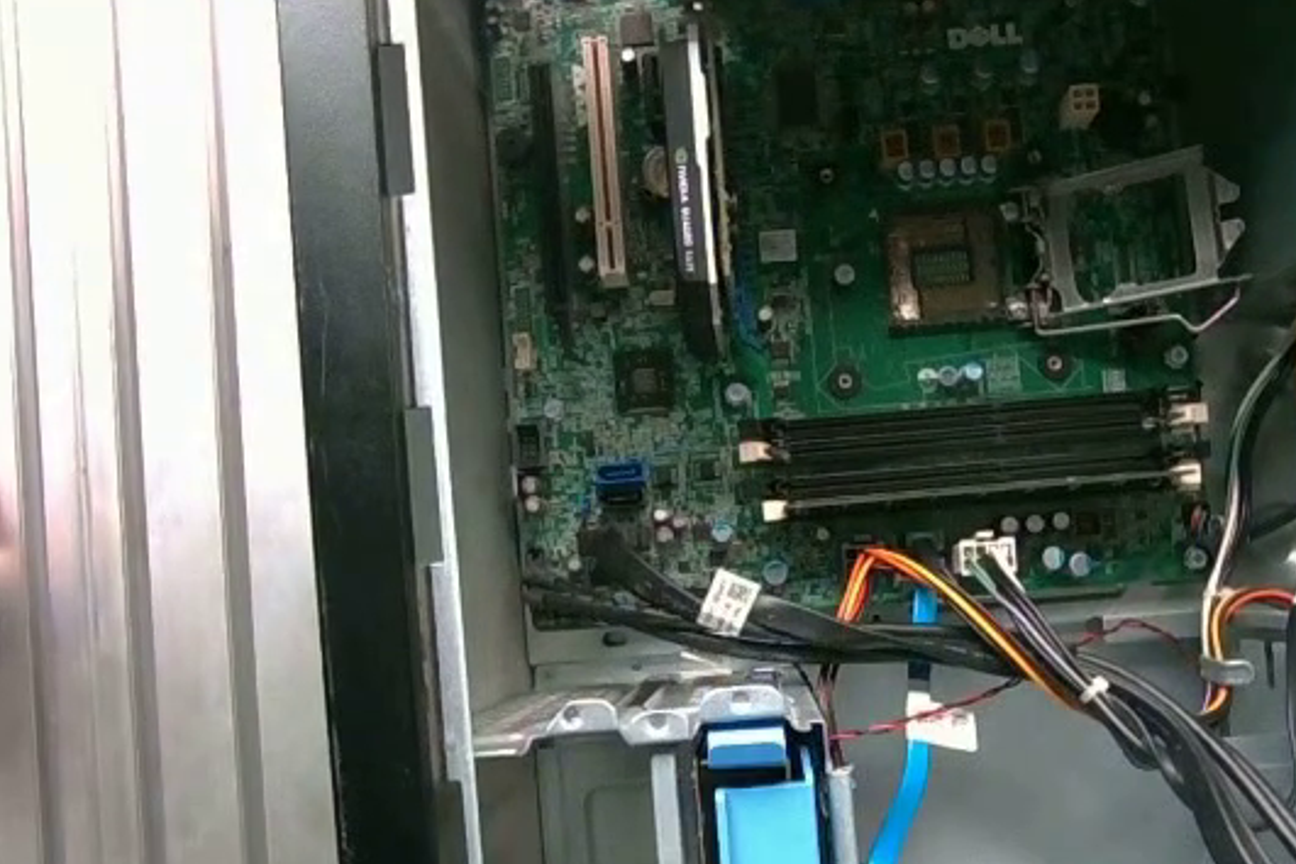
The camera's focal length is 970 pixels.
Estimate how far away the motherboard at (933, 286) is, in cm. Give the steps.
Physical size ≈ 25.2 cm
Edges: (506, 286), (1233, 286)
Apparent size = 1233 − 506 = 727 px
Distance = focal length × physical size ÷ apparent size = 970 × 25.2 ÷ 727 = 33.6 cm
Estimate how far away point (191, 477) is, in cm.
37.5
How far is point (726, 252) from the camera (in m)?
0.281
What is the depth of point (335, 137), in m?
0.195
